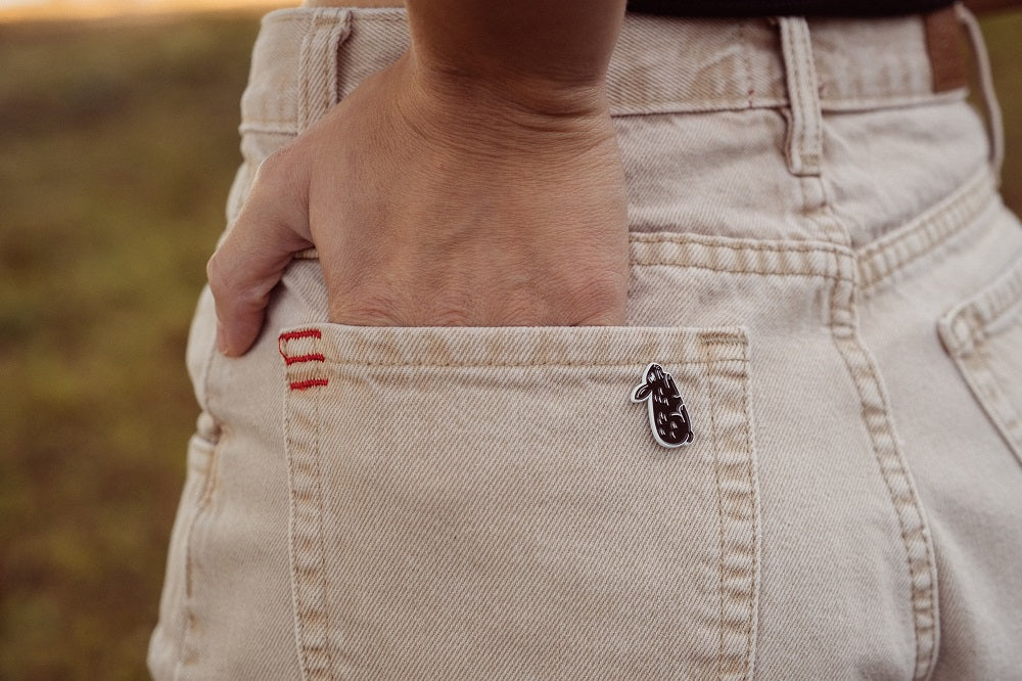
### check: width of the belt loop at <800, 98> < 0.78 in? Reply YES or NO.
YES

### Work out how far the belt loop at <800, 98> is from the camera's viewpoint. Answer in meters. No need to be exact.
0.42 m

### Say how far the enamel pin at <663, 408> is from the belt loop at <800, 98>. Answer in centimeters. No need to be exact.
12 cm

